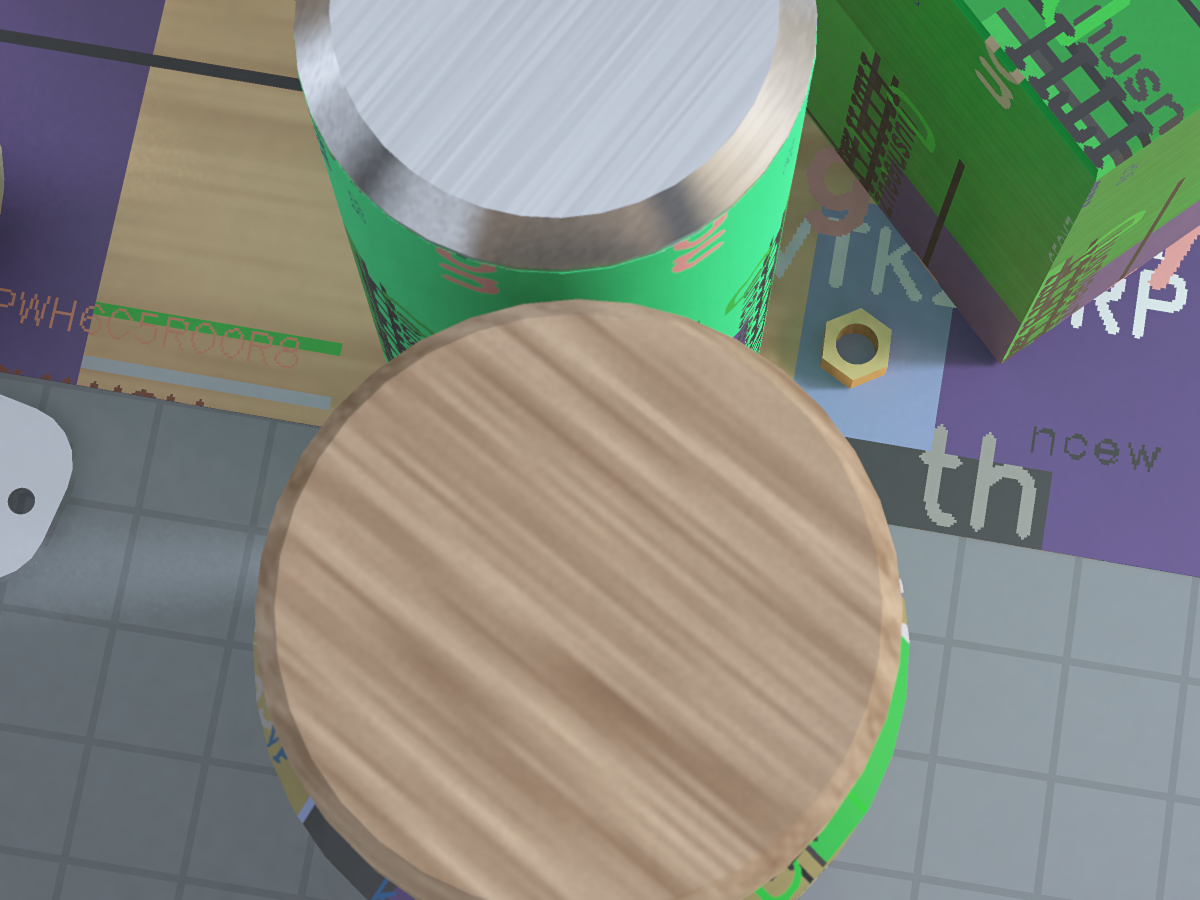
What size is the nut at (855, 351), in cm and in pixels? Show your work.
True size ≈ 1.2 cm
Endpoints: (851, 387), (860, 308)
Size in pixels = √((860 - 851)² + (387 - 308)²) = 80 px
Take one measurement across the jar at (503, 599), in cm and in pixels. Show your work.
True size ≈ 5.8 cm
Endpoints: (256, 599), (903, 599)
Size in pixels = 903 - 256 = 647 px
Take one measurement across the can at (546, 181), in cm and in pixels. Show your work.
True size ≈ 4.9 cm
Endpoints: (330, 181), (791, 181)
Size in pixels = 791 - 330 = 461 px
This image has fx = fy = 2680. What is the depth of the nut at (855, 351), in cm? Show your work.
Depth = focal length · true size / size in pixels = 2680 · 1.2 / 80 = 40.2 cm
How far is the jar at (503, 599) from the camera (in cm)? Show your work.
Depth = focal length · true size / size in pixels = 2680 · 5.8 / 647 = 24.0 cm
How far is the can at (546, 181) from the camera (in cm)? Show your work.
Depth = focal length · true size / size in pixels = 2680 · 4.9 / 461 = 28.5 cm
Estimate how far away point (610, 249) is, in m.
0.264
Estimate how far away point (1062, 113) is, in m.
0.319
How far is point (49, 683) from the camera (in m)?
0.387
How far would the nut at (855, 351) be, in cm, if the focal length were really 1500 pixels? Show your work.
Depth = focal length · true size / size in pixels = 1500 · 1.2 / 80 = 22.5 cm
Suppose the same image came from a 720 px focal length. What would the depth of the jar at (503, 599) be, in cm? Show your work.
Depth = focal length · true size / size in pixels = 720 · 5.8 / 647 = 6.5 cm
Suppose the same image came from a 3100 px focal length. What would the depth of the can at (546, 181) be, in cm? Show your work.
Depth = focal length · true size / size in pixels = 3100 · 4.9 / 461 = 33.0 cm
